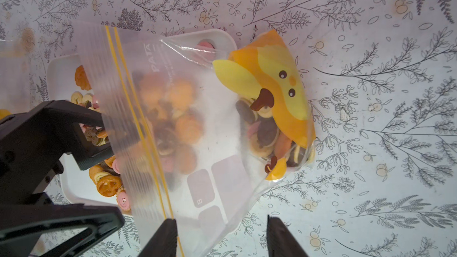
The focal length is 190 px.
How far away is the white tray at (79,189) from the hand's fingertips? In mm, please.
418 mm
